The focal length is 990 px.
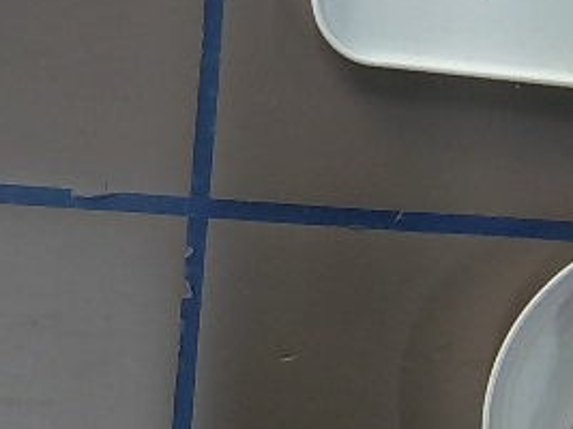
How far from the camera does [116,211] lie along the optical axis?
0.497 meters

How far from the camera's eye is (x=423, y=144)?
513 mm

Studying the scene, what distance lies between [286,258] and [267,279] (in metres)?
0.015

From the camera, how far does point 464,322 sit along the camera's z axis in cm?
51.5

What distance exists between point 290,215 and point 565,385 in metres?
0.163

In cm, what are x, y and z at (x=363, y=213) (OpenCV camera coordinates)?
(3.8, 0.0, 51.0)

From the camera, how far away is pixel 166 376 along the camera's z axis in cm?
50.0

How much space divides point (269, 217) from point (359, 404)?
106 millimetres

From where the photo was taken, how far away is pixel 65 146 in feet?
1.623

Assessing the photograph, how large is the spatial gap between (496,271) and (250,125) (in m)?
0.145

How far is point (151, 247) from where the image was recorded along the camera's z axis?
0.499 metres

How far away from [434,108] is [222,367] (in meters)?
0.169

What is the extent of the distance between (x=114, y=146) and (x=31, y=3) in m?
0.083

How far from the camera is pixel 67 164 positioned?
1.623 ft

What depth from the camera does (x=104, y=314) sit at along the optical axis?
0.497 m

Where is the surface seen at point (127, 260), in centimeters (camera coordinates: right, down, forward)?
(-8.0, 2.3, 49.8)

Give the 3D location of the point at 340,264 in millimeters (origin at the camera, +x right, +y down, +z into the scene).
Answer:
(27, 26, 509)

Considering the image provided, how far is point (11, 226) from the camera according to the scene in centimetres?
49.2
